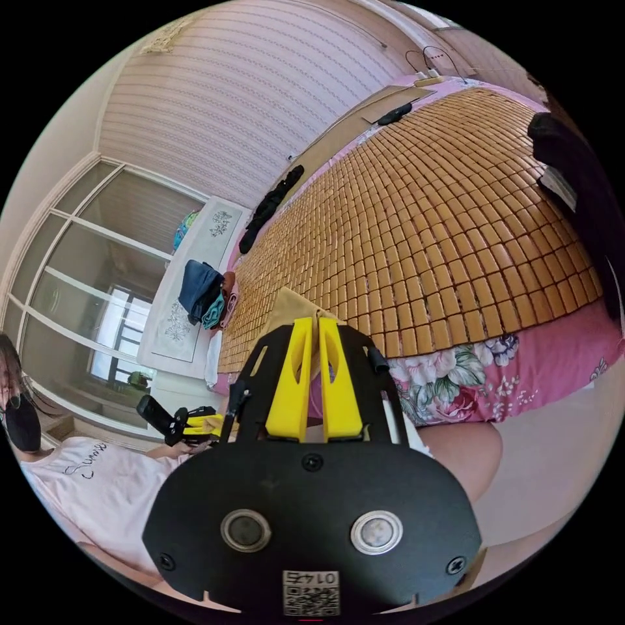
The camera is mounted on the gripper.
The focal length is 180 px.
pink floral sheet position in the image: <469, 377>
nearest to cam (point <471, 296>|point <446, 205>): point <471, 296>
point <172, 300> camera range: 43.2 in
